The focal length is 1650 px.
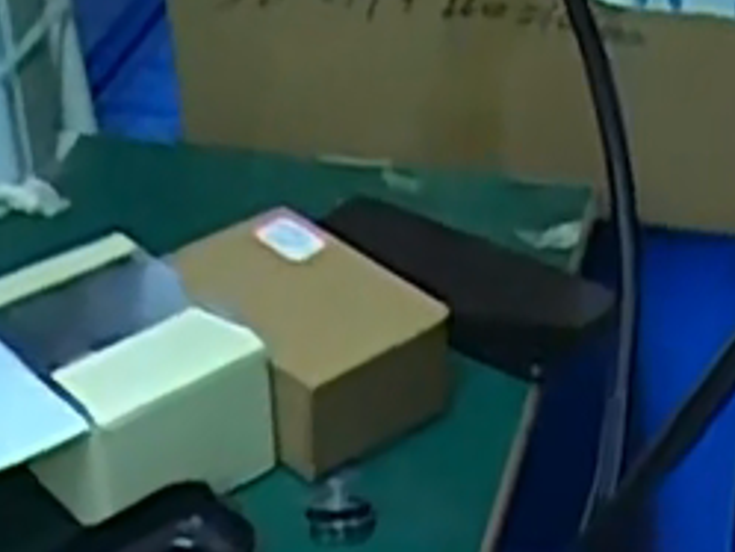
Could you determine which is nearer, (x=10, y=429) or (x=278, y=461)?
(x=10, y=429)

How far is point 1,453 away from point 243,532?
10.1cm

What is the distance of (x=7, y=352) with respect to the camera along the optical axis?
681 millimetres

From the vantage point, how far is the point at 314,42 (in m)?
0.988

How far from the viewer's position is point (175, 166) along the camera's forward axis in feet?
3.125

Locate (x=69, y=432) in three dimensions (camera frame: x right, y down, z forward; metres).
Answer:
(-0.117, 0.062, 0.643)

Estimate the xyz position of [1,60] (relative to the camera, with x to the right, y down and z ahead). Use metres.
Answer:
(-0.195, -0.115, 0.866)

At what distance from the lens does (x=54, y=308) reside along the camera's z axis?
0.731 metres

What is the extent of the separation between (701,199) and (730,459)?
0.215m

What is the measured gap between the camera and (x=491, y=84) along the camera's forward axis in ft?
3.359

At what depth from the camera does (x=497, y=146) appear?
1.086 m

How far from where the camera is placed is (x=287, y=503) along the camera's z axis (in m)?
0.689

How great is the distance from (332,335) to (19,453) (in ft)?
0.662

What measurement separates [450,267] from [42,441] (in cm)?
32.6

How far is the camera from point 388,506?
27.58 inches

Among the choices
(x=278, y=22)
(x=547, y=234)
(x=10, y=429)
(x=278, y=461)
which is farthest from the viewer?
(x=278, y=22)

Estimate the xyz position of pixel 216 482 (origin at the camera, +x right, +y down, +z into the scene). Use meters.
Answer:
(-0.063, 0.087, 0.689)

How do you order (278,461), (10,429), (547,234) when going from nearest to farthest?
(10,429), (278,461), (547,234)

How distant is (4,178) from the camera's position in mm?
894

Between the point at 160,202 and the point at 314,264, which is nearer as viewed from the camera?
the point at 314,264

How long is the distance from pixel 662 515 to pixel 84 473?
545 millimetres

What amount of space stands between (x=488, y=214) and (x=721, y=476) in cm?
33.1

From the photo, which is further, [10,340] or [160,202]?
[160,202]
